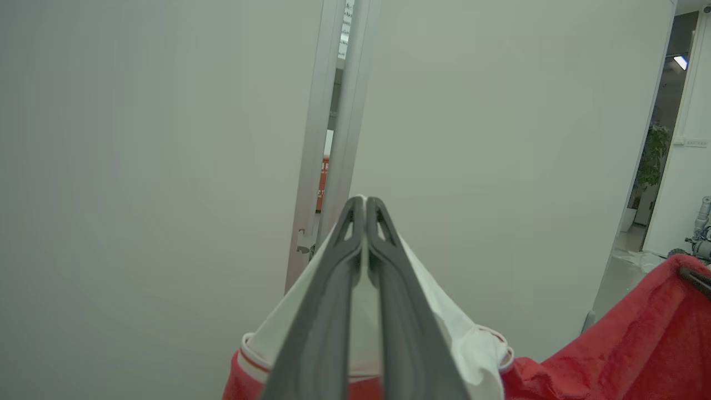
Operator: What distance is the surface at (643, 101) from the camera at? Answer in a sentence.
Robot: Relative to the camera, the surface at (643, 101) sits at a depth of 29.9 in.
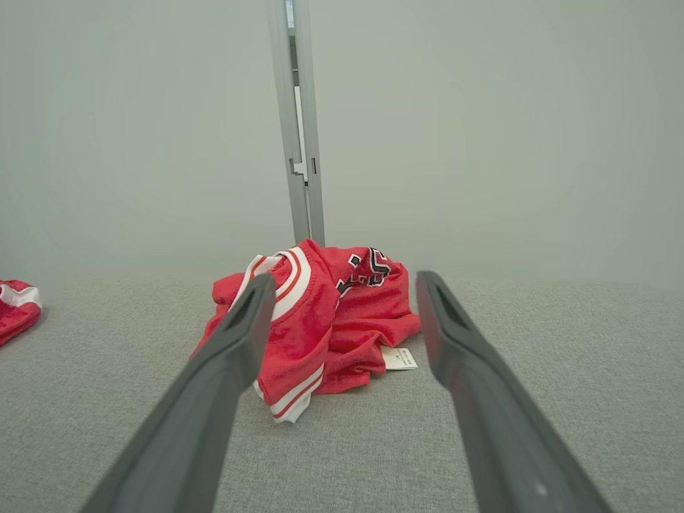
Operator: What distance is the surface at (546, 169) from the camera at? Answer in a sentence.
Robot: Relative to the camera, the surface at (546, 169) sits at a depth of 29.1 in.
